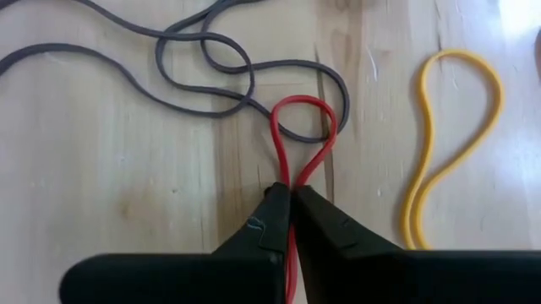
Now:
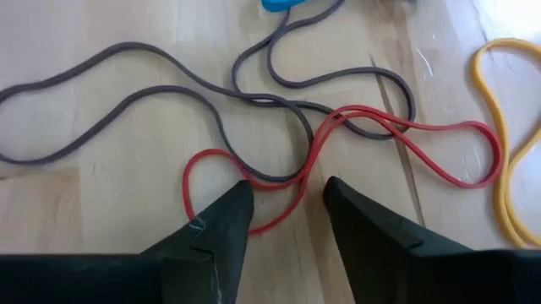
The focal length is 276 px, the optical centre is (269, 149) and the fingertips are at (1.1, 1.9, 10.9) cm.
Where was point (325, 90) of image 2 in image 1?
[260, 80]
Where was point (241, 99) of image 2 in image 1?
[165, 79]
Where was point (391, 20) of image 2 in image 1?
[346, 10]
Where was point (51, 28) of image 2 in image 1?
out of view
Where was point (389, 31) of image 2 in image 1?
[340, 23]
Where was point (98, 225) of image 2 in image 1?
out of view
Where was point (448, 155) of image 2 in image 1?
[373, 167]
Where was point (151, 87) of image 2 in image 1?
[50, 43]
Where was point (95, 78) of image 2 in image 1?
out of view
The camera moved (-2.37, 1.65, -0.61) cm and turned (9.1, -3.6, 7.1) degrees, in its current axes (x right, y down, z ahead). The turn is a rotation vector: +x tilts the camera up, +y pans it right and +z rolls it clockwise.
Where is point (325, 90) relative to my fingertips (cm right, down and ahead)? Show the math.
In image 1: (260, 80)
Lens distortion: small
Without the rotation = (260, 80) rotated by (-9.1, 3.6, -7.1) degrees = (272, 126)
Parallax in x = 272 − 325 = -53 px
Pixels from centre = 272 − 269 = 3 px
Depth = (focal length × move right − pixels from centre × move ahead) / parallax = (276 × (-2.37) − 3 × (-0.61)) / (-53) = (-654.12 − (-1.83)) / (-53) = -652.29 / (-53) = 12.3 cm
Right of the camera = (x − centre x) × depth / focal length = (325 − 269) × 12.3 / 276 = 2.5 cm
Down from the camera = (y − centre y) × depth / focal length = (90 − 149) × 12.3 / 276 = -2.6 cm
From the fingertips = (right, down, depth) − fingertips = (2.5, -2.6, 12.3) − (1.1, 1.9, 10.9) = (1.4, -4.5, 1.4) cm
Between the fingers? no
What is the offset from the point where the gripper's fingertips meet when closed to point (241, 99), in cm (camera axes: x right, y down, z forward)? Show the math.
In image 1: (165, 79)
Lens distortion: small
Without the rotation = (165, 79) rotated by (-9.1, 3.6, -7.1) degrees = (182, 137)
Parallax in x = 182 − 241 = -59 px
Pixels from centre = 182 − 269 = -87 px
Depth = (focal length × move right − pixels from centre × move ahead) / parallax = (276 × (-2.37) − (-87) × (-0.61)) / (-59) = (-654.12 − 53.07) / (-59) = -707.19 / (-59) = 12.0 cm
Right of the camera = (x − centre x) × depth / focal length = (241 − 269) × 12.0 / 276 = -1.2 cm
Down from the camera = (y − centre y) × depth / focal length = (99 − 149) × 12.0 / 276 = -2.2 cm
From the fingertips = (right, down, depth) − fingertips = (-1.2, -2.2, 12.0) − (1.1, 1.9, 10.9) = (-2.3, -4.1, 1.1) cm
Between the fingers? no
